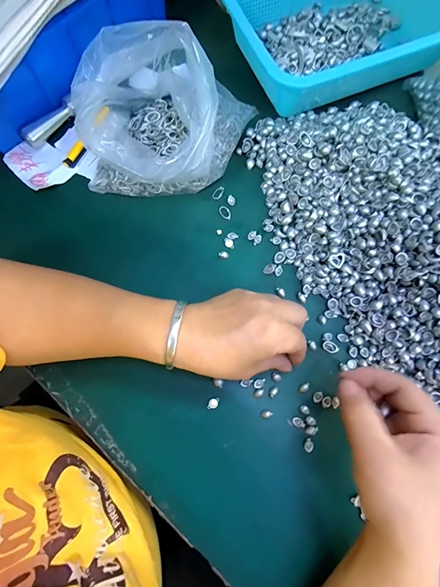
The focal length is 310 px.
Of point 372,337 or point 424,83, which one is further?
point 424,83

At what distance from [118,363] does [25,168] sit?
245mm

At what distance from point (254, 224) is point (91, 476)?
0.880 ft

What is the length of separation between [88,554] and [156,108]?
0.41 metres

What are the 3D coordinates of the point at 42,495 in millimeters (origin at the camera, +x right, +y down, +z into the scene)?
(-106, 121, 187)

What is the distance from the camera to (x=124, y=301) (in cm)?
24.6

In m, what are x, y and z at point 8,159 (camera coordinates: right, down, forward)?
(-0.239, -0.151, 0.352)

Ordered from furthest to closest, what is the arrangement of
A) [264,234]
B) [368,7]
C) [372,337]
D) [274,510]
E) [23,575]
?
[368,7] → [264,234] → [372,337] → [274,510] → [23,575]

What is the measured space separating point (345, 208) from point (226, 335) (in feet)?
0.63

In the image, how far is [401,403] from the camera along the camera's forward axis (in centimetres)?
21.2

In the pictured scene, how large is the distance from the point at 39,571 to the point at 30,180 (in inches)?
13.62

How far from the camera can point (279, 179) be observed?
13.39 inches

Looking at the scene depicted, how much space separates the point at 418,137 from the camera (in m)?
0.33

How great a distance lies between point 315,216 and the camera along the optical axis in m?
0.32

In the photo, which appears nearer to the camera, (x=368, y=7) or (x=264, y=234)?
(x=264, y=234)

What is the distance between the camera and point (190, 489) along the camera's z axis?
267mm

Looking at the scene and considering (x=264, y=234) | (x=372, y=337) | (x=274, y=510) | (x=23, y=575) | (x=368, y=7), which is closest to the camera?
(x=23, y=575)

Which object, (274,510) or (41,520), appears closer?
(41,520)

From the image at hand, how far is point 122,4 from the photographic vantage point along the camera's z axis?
1.116ft

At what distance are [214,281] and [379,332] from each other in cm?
16.7

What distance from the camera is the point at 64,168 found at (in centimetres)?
35.0

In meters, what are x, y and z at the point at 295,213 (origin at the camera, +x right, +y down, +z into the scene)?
(0.080, -0.085, 0.330)

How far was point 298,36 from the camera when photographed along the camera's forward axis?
1.281 ft
